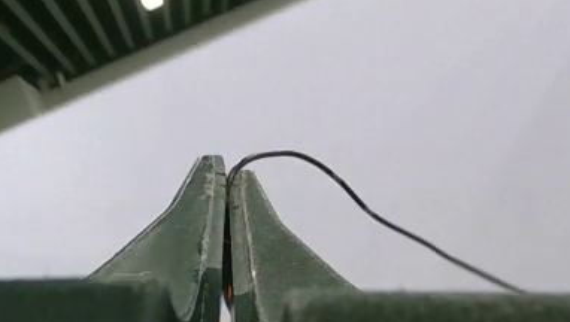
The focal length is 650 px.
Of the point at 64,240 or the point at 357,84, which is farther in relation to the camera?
the point at 357,84

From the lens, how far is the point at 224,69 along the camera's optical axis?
761mm

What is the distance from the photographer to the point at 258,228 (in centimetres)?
10.4

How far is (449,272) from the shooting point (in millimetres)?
780

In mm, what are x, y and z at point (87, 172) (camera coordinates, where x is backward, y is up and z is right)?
(-732, -13, -229)

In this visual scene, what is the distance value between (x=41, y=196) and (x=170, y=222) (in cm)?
67.2

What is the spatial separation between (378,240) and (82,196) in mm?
345

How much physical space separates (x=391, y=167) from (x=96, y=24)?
3097 mm

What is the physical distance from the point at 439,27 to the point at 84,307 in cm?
80.7

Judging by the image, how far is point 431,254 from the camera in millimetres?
779

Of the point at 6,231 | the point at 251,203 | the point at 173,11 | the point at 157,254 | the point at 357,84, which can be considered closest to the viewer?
the point at 157,254

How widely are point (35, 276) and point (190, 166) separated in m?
0.213

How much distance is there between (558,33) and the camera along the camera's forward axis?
817 mm

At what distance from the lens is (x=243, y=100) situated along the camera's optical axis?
29.98 inches

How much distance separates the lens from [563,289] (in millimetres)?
796

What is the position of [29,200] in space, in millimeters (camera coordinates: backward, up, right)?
(-721, -45, -293)

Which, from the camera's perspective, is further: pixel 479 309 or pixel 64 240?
pixel 64 240

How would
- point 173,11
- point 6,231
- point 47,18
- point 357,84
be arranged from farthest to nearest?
point 173,11 > point 47,18 > point 357,84 > point 6,231

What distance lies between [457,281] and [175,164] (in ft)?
1.160

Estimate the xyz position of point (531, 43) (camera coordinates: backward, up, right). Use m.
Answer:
(-0.811, 0.146, 0.303)

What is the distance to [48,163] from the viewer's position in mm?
727

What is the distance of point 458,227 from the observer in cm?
78.5

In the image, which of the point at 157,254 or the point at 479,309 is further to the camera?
the point at 157,254
